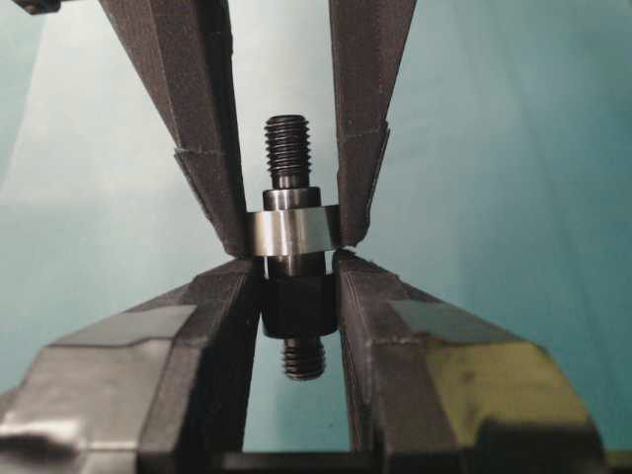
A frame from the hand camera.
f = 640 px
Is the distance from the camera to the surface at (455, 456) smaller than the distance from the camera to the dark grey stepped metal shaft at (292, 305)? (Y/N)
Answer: Y
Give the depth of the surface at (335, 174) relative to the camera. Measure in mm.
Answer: 277 mm
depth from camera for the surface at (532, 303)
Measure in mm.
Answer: 233 mm
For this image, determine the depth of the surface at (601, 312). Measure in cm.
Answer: 22.7 cm
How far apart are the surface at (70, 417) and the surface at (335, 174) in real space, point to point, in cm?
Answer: 22.0 cm
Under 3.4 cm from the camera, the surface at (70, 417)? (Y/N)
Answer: N
